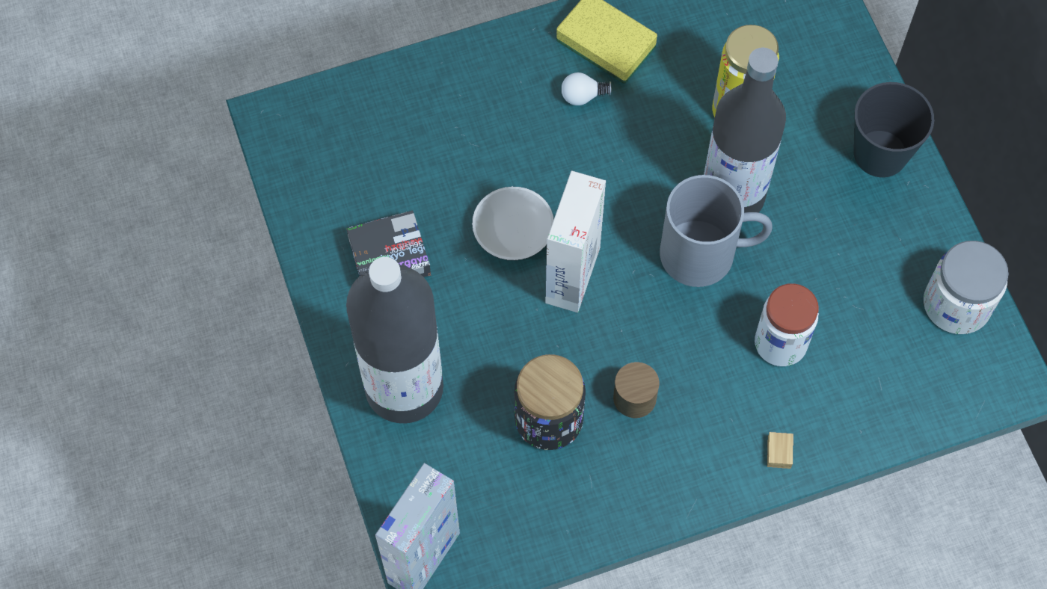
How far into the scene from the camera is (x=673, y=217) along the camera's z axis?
2100 mm

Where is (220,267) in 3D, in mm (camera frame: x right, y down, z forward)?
(-471, -42, 2861)

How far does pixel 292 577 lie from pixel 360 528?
0.394 feet

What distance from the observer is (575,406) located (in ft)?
6.357

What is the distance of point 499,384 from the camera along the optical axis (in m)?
2.058

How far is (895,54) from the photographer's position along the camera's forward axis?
3014 millimetres

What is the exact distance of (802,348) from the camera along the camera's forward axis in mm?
2025

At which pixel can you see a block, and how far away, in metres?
[780, 450], 2.010 metres

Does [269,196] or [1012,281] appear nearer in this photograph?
[269,196]

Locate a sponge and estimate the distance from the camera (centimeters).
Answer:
(606, 38), 220.7 centimeters

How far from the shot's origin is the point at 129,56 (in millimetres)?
3015

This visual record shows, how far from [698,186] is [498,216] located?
241mm

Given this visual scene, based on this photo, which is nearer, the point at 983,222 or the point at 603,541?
the point at 603,541

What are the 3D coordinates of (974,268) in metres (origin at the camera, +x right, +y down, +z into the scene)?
(0.493, -0.028, 2.009)

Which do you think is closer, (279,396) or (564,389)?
(564,389)

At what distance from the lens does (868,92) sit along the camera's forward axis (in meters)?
2.108

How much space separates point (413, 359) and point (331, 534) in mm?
872

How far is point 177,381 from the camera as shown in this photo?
2784 mm

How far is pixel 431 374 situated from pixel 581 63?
48.7cm
